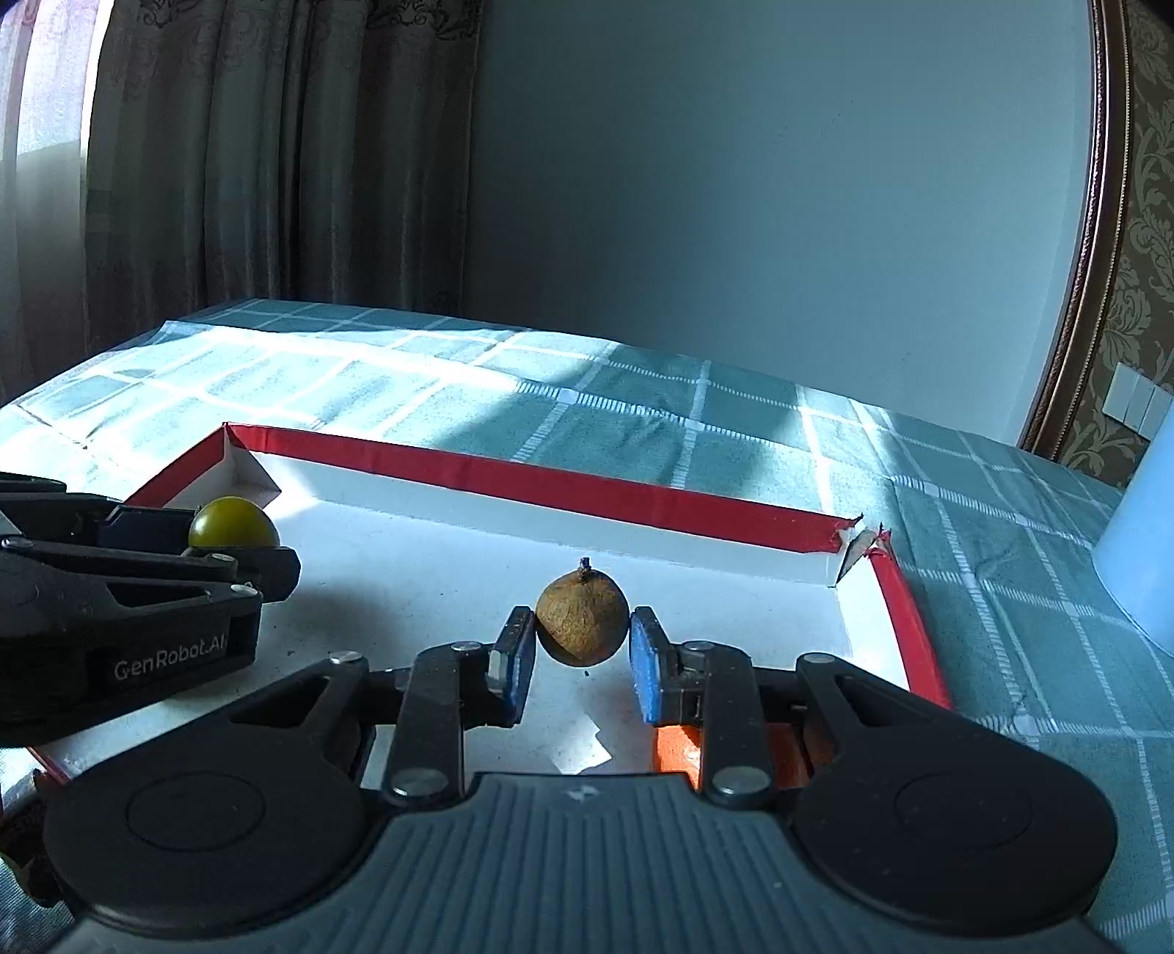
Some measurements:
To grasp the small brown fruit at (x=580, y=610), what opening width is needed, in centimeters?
About 2.5 cm across.

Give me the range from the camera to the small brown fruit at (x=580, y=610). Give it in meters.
0.139 m from the camera.

